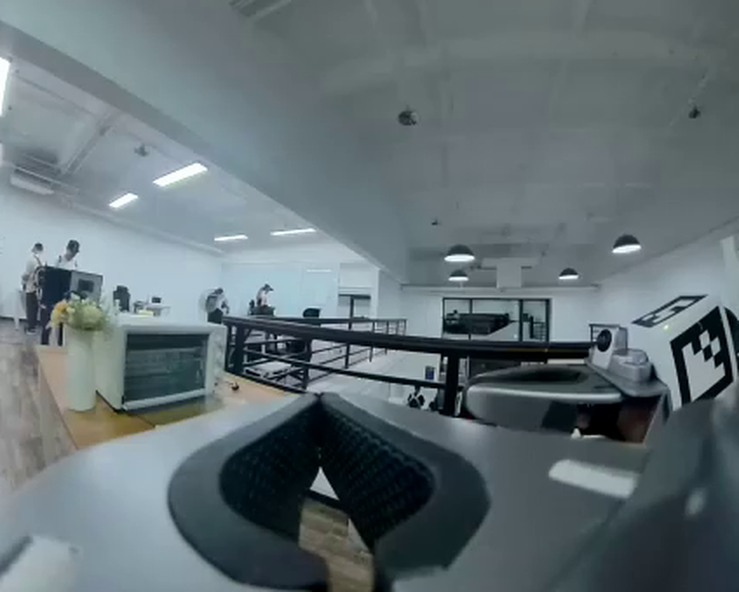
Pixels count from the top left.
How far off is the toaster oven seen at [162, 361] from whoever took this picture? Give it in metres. 0.650
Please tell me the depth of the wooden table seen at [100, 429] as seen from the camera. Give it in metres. 0.420
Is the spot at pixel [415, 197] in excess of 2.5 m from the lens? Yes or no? Yes.
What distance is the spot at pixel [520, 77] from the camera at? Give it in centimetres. 199.3
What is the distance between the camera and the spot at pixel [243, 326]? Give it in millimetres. 1686
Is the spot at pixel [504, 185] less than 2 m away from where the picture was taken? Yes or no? No.
